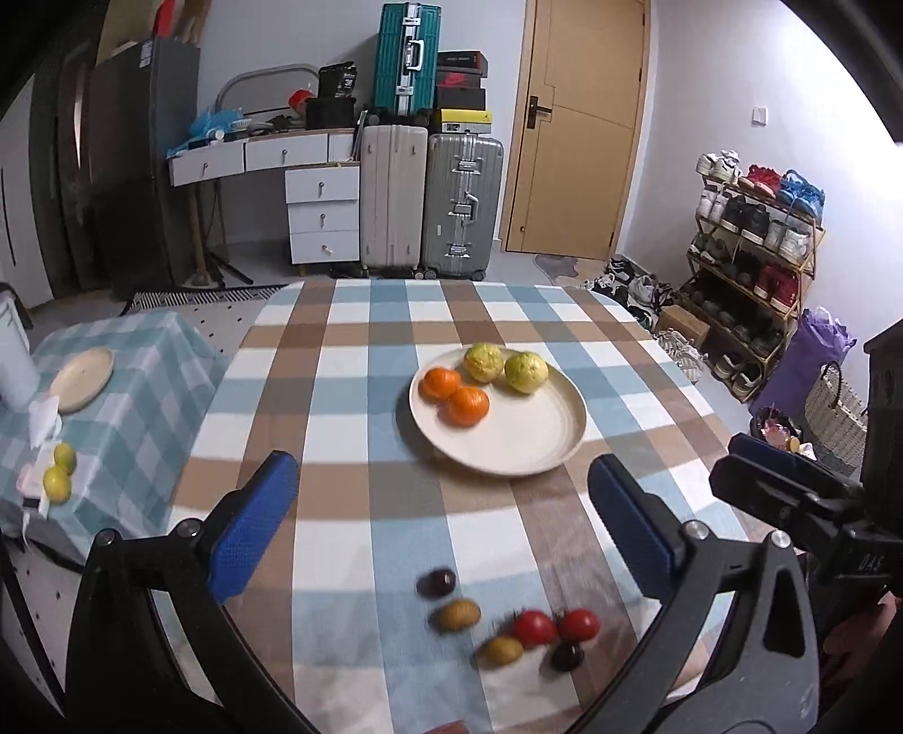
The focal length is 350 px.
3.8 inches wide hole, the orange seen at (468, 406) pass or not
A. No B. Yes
B.
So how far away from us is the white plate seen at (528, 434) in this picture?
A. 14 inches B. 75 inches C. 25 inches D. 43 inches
A.
